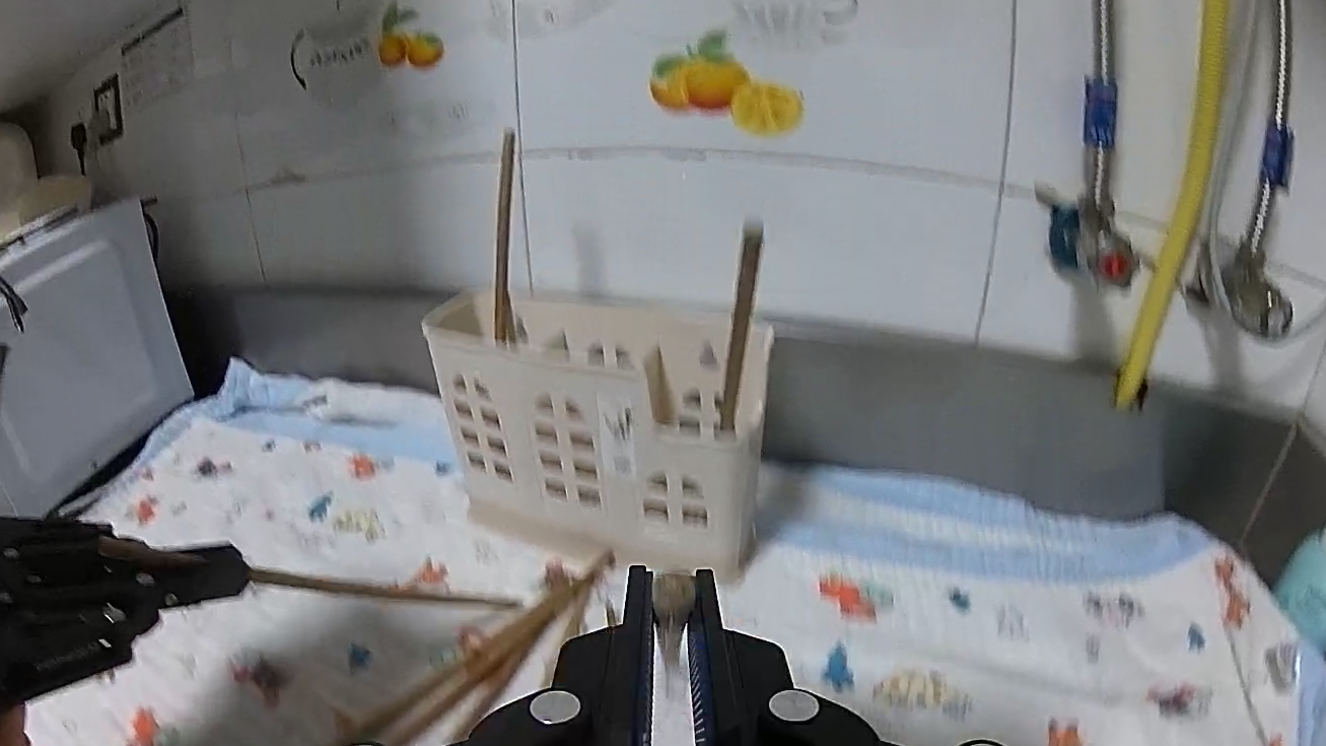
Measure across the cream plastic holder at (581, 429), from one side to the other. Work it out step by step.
Actual span ~ 14.2 cm
Edges: (575, 541), (601, 305)
Apparent span = sqrt((601 - 575)**2 + (541 - 305)**2) = 237 px
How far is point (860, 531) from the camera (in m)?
0.40
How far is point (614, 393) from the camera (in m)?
0.30
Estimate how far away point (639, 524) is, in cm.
35.3
